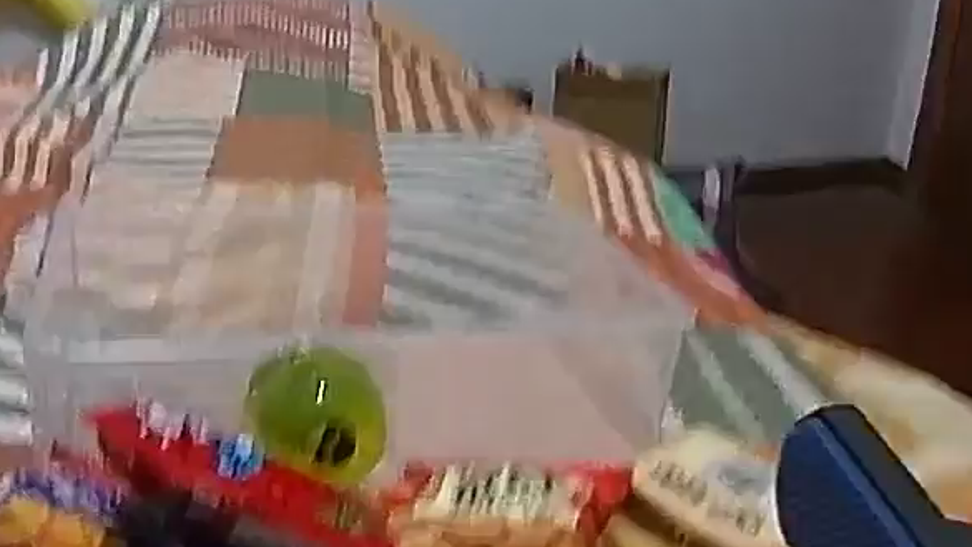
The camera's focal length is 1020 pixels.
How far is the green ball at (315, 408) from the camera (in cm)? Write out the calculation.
True span ≈ 5.1 cm
Opposite edges: (250, 376), (386, 444)
Span in the image = sqrt((386 - 250)^2 + (444 - 376)^2) = 152 px
Depth = focal length * true span / span in the image = 1020 * 5.1 / 152 = 34.2 cm
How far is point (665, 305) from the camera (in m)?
0.40
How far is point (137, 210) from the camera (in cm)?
58.4
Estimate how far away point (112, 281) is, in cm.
51.8
